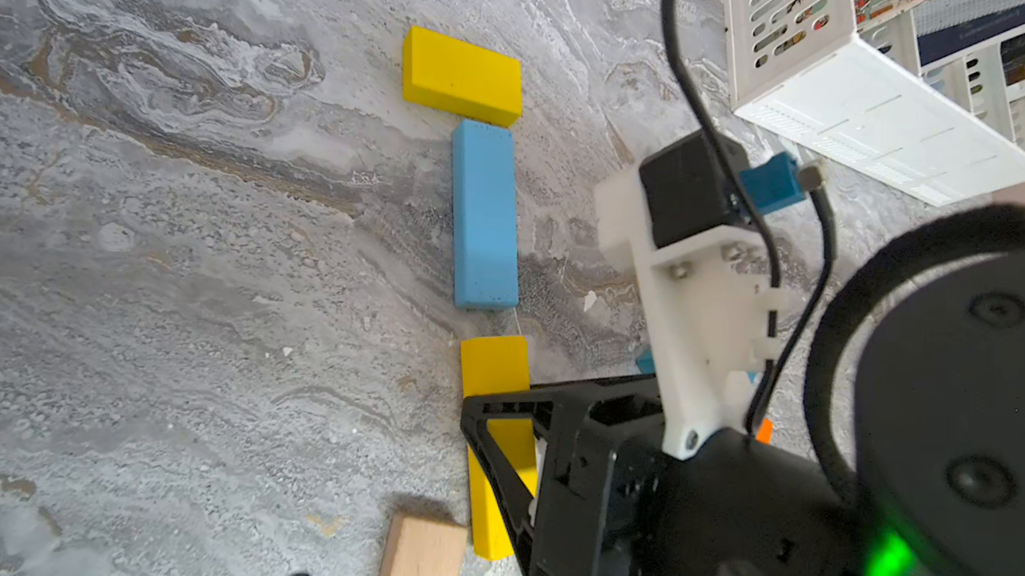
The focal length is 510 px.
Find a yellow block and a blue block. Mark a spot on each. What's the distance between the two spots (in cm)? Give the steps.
Yellow block: pixel (460, 79), depth ≈ 25.1 cm
Blue block: pixel (485, 218), depth ≈ 24.6 cm
Offset across the image ≈ 6.6 cm
Depth offset = 25.1 - 24.6 = 0.5 cm
Total distance = √(offset across the image² + depth offset²) = √(6.6² + 0.5²) = 6.6 cm
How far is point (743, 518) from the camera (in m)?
0.14
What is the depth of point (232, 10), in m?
0.22
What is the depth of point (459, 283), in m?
0.24
